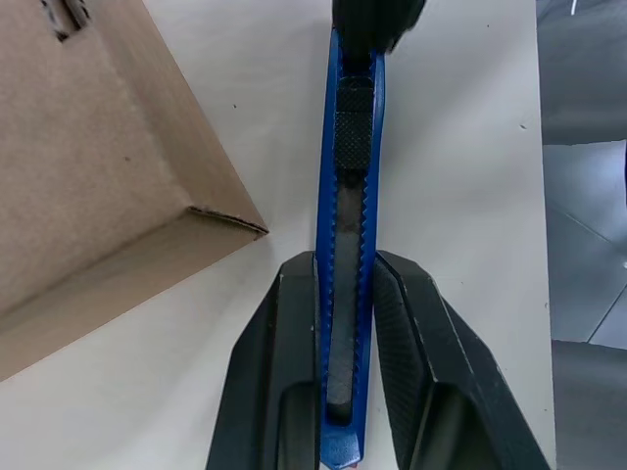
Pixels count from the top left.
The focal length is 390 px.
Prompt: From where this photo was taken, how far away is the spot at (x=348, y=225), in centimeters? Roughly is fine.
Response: 10

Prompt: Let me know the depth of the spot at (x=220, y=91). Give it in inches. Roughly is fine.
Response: 4

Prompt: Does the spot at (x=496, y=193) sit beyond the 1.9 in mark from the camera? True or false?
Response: true

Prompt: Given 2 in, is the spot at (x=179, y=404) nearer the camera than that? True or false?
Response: false

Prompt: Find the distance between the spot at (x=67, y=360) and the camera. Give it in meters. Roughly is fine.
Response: 0.11

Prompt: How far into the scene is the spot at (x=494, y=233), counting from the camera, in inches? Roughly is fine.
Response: 4

